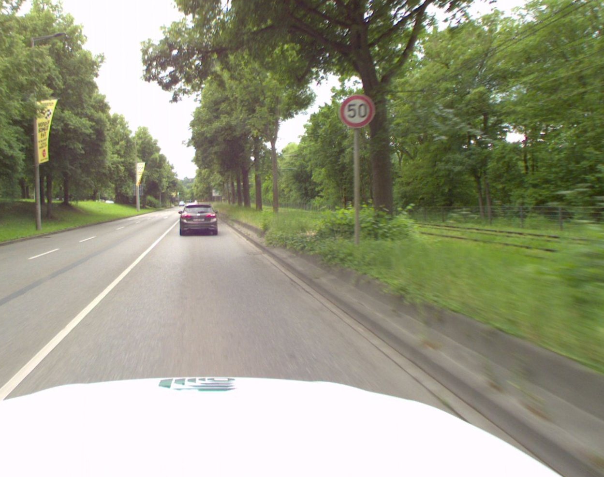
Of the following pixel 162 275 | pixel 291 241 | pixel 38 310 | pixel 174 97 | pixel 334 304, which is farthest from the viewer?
pixel 174 97

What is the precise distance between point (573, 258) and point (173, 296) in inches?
198

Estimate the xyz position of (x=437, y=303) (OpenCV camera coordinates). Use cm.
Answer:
(131, 65, 540)

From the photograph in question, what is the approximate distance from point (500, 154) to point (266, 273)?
23683 millimetres

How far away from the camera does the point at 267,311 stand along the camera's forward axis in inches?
258

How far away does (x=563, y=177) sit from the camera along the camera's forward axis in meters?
26.1

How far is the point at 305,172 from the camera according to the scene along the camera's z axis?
80513 millimetres

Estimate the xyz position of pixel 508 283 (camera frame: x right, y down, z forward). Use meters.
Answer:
(1.81, 0.39, 4.98)

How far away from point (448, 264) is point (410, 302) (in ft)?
2.17

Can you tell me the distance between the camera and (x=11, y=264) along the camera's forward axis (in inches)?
430

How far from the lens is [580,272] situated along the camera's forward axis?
16.8 feet

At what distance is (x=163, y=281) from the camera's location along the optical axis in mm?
8694

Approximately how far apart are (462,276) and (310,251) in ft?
14.7

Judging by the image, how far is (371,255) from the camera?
8.11 m

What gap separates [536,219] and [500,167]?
4791 millimetres

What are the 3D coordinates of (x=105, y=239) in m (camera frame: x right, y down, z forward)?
(-8.03, 0.12, 17.94)

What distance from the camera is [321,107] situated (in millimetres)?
58853

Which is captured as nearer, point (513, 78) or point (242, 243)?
point (242, 243)

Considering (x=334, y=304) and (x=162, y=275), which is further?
(x=162, y=275)

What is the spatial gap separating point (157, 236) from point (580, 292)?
1799 cm

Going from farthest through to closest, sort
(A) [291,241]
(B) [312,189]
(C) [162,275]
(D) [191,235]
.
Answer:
(B) [312,189], (D) [191,235], (A) [291,241], (C) [162,275]

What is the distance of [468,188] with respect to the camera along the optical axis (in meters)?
37.5

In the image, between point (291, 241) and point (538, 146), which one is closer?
point (291, 241)
